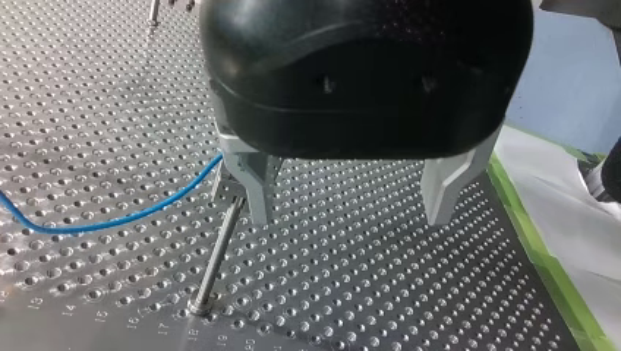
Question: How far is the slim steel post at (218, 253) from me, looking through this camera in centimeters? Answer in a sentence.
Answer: The camera is separated from the slim steel post at (218, 253) by 29.5cm.

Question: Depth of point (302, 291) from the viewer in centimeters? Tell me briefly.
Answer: The picture puts point (302, 291) at a depth of 37.2cm.

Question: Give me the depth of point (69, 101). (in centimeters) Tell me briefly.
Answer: The distance between the lens and point (69, 101) is 46.2cm.

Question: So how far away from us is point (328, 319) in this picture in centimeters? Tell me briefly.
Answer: Point (328, 319) is at a depth of 36.0cm.

